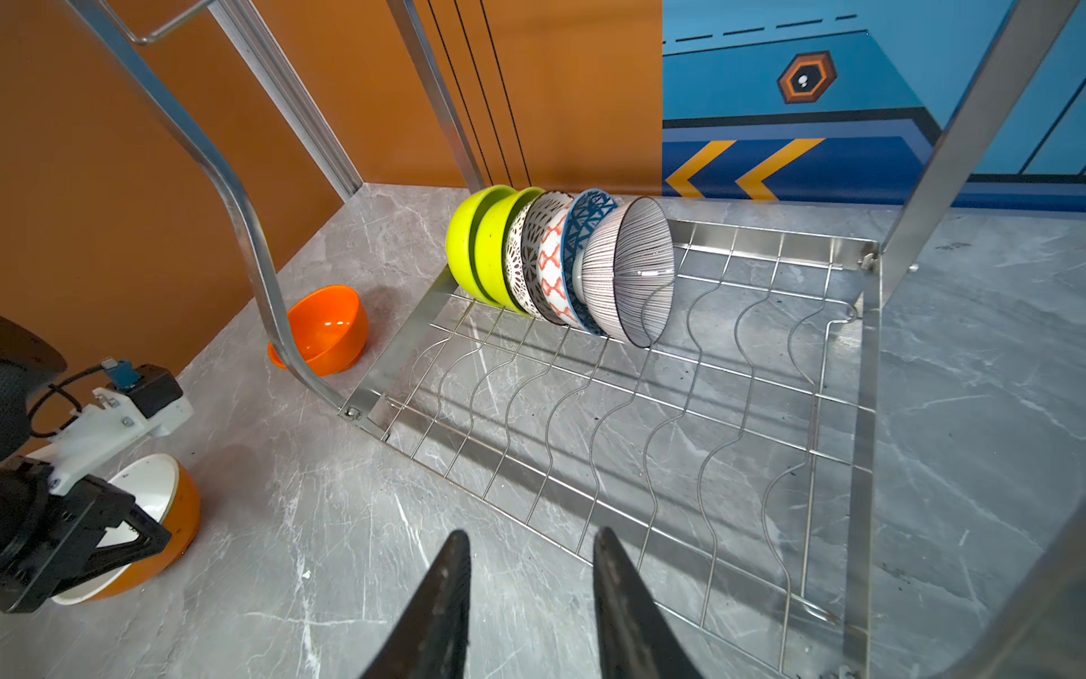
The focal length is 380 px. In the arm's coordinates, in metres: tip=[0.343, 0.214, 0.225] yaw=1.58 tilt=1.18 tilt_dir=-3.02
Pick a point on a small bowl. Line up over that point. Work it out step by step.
Small bowl: pixel (628, 262)
Going straight down, the gripper lands at: (616, 629)
Offset right in the picture: about 0.050 m
Offset up in the picture: about 0.257 m
Picture right, in the arm's axes = (cos(yaw), sin(yaw)) = (cos(1.58), sin(1.58)) = (-0.009, 1.000)
Picture up, in the arm's axes = (-sin(yaw), cos(yaw)) = (-1.000, -0.009)
Move = offset right * picture right + offset up * picture up = 0.050 * (-0.009, 1.000) + 0.257 * (-1.000, -0.009) = (-0.257, 0.048) m
Goal = tip + move = (0.343, 0.214) + (-0.257, 0.048) = (0.086, 0.262) m
Distance to move = sqrt((-0.257)^2 + 0.048^2) = 0.261 m
Lined up to begin with (within 0.02 m)? 0.261 >= 0.02, so no
